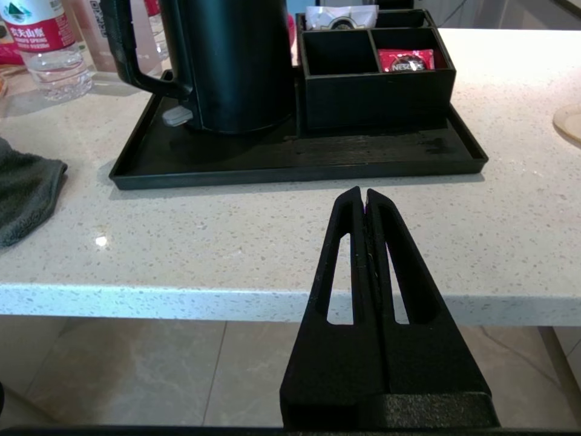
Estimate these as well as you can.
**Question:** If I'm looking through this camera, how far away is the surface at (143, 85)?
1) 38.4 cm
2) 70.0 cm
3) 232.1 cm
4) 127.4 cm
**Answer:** 1) 38.4 cm

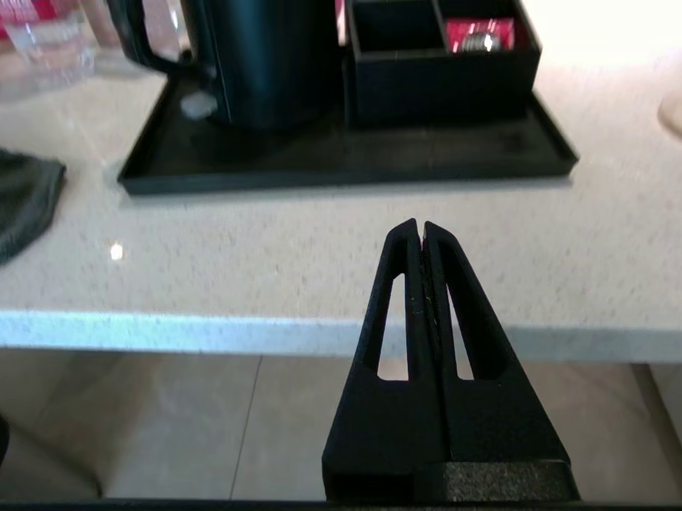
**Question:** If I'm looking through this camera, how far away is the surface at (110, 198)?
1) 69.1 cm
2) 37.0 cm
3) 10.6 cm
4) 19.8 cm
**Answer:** 2) 37.0 cm

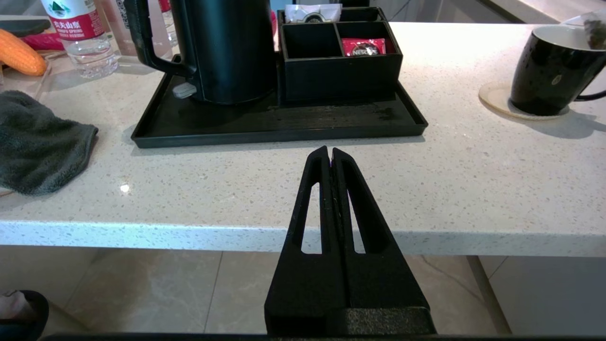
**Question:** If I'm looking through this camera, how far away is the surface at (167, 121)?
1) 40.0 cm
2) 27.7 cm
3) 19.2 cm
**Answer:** 1) 40.0 cm

